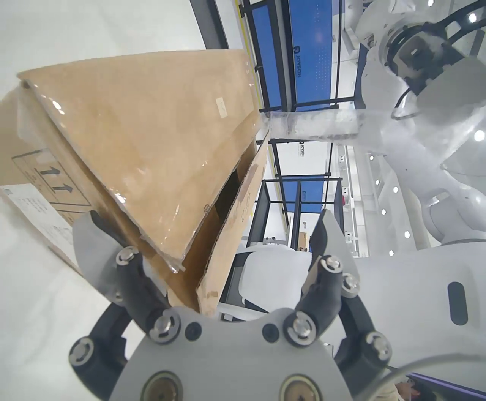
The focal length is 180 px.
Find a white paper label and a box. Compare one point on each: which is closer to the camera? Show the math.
White paper label: at (220, 102), depth ≈ 18.6 cm
Box: at (149, 141), depth ≈ 10.6 cm
Compare the depths: 10.6 < 18.6
Closer: box
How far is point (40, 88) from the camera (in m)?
0.061
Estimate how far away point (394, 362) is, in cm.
29.3
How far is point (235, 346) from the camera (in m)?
0.051
